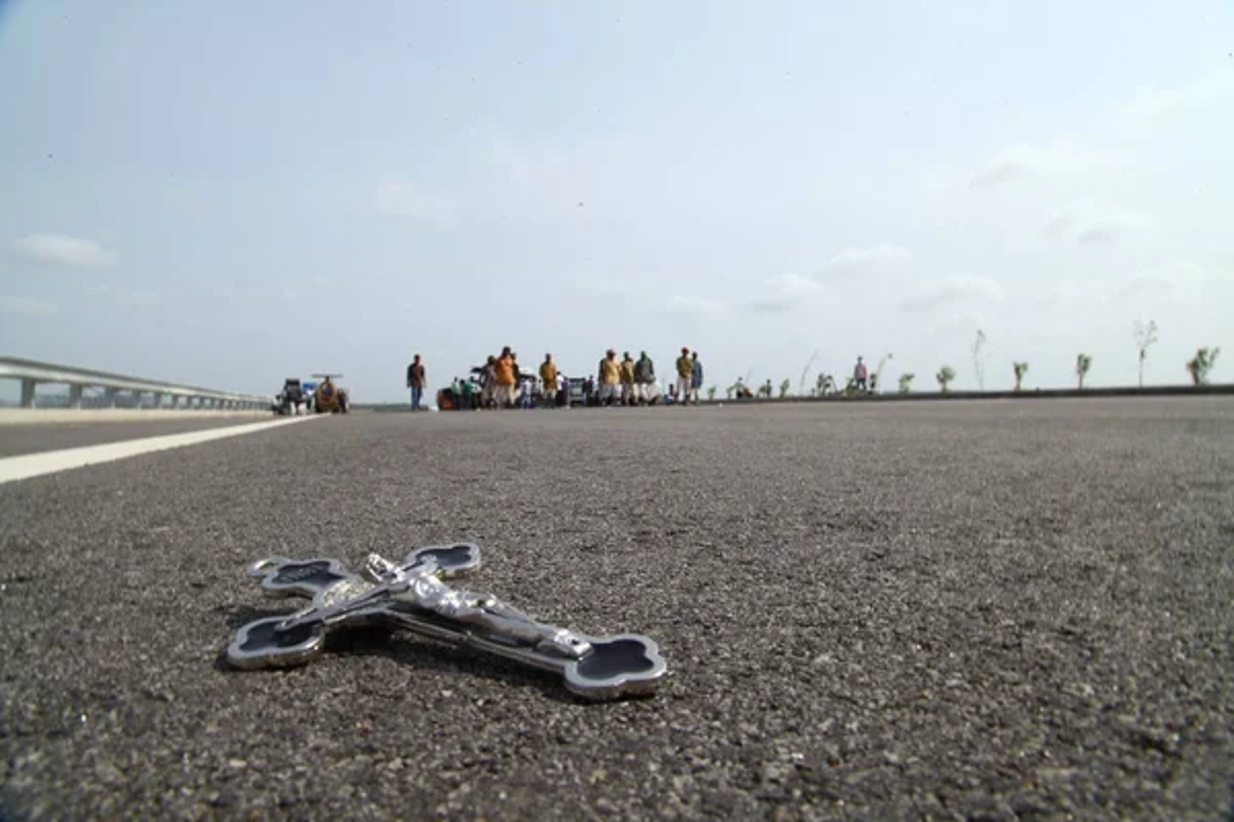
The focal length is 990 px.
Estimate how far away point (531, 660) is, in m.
0.149
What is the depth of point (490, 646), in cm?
15.4
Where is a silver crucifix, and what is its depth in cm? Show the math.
Location: (437, 621)
Edge pixels: (251, 572), (663, 662)
Size in the image = sqrt((663 - 251)^2 + (662 - 572)^2) = 422 px
True size ≈ 6.8 cm
Distance from the camera = focal length * true size / size in the image = 990 * 6.8 / 422 = 16.0 cm
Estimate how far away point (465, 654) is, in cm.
16.2
